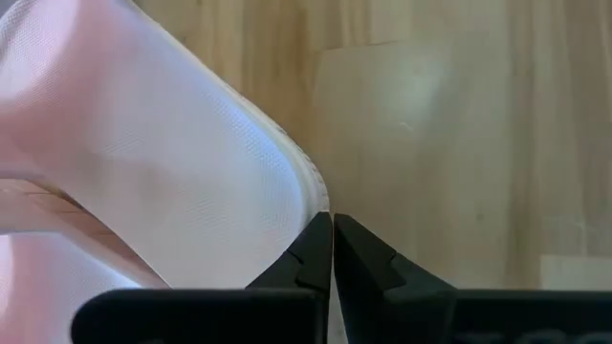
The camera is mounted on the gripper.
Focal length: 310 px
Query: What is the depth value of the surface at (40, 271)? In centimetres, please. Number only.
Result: 16.0
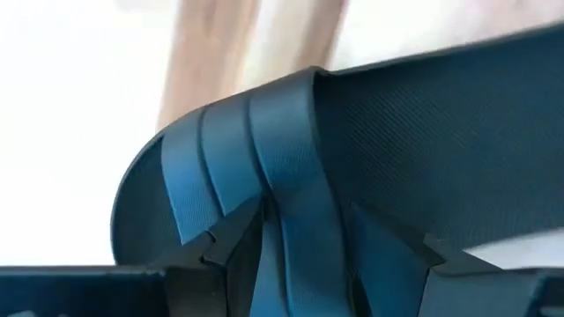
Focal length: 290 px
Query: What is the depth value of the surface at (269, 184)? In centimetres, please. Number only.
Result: 10.1
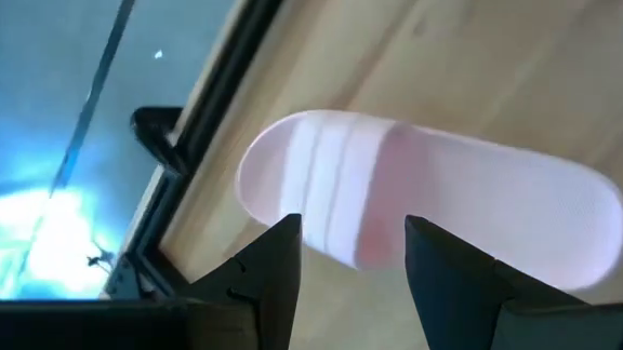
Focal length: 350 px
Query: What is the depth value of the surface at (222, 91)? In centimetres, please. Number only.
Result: 30.6
